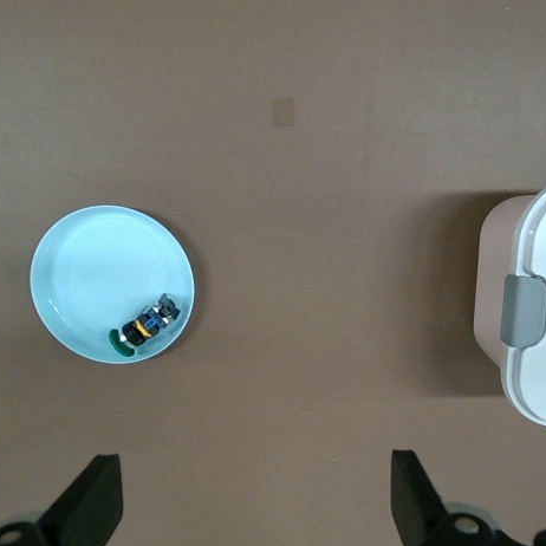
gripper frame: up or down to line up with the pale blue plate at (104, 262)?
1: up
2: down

1

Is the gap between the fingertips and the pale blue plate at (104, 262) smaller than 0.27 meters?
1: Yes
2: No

2

